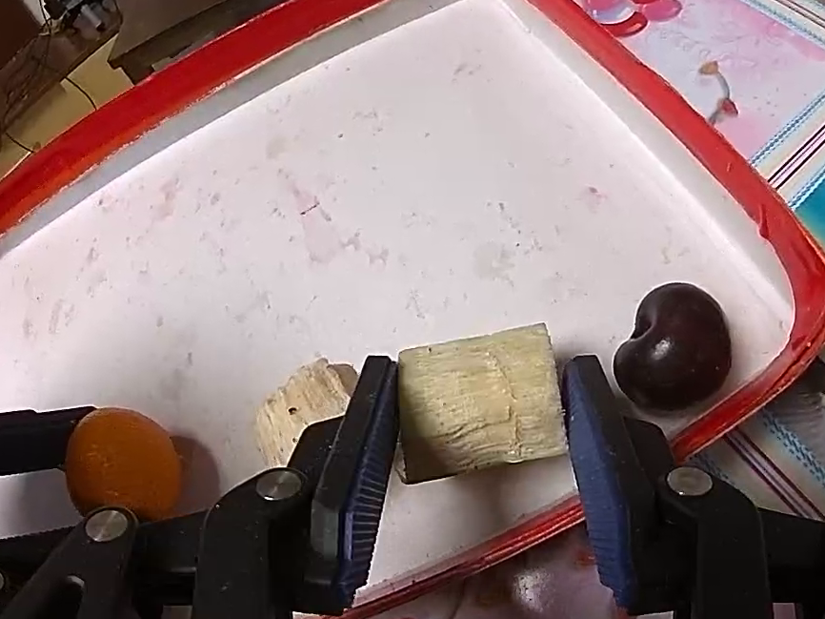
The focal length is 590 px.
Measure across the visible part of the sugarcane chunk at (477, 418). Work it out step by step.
Physical size ≈ 2.8 cm
Opposite edges: (463, 338), (487, 469)
Size in the image = √((487 − 463)² + (469 − 338)²) = 133 px
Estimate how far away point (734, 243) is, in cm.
15.1
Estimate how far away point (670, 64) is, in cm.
20.4
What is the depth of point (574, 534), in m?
0.12
